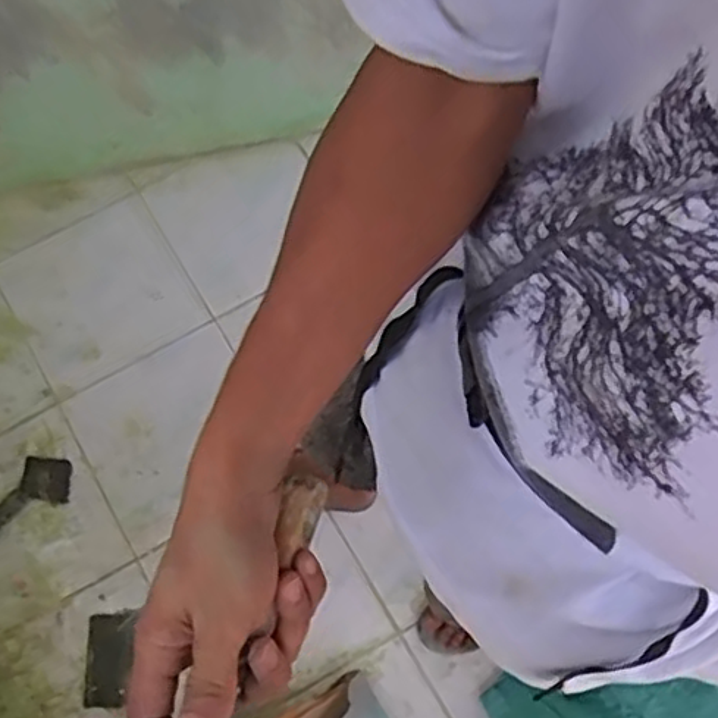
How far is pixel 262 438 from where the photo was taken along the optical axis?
15.51 inches

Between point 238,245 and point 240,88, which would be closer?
point 240,88

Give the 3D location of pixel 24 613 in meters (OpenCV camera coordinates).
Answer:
(-0.527, 0.400, 1.252)

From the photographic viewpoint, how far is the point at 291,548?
40.6 cm

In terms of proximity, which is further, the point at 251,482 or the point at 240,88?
the point at 240,88

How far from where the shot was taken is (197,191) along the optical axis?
4.798 feet

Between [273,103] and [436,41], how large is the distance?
110.1 centimetres

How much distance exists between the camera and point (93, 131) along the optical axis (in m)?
1.48

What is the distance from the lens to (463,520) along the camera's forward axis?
511 mm

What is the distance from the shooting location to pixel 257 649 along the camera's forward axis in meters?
0.39

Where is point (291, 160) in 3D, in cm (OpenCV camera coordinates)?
(-12.2, -34.9, 150.2)

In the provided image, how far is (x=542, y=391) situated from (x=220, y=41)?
1022 mm

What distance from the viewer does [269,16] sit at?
1.25 metres

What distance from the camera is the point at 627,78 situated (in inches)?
13.45

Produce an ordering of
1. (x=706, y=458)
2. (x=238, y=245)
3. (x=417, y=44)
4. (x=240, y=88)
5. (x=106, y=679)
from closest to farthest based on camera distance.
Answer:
(x=706, y=458), (x=417, y=44), (x=106, y=679), (x=240, y=88), (x=238, y=245)

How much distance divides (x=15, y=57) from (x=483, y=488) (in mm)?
1157

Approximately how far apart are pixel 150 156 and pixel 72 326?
32.4 centimetres

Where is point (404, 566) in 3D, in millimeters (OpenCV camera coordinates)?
(69, 316, 1263)

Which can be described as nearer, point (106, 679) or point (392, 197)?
point (392, 197)

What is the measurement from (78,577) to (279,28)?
89.5 cm

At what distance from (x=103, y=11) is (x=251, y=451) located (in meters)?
0.98

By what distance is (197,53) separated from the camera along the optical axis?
4.058ft

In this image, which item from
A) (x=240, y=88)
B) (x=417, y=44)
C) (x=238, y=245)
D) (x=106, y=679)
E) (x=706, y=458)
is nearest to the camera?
(x=706, y=458)
